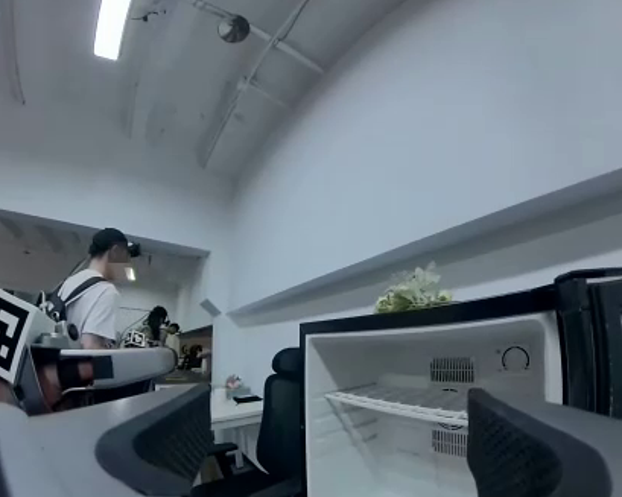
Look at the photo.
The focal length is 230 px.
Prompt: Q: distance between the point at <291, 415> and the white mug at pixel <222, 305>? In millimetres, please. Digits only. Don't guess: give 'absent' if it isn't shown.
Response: absent

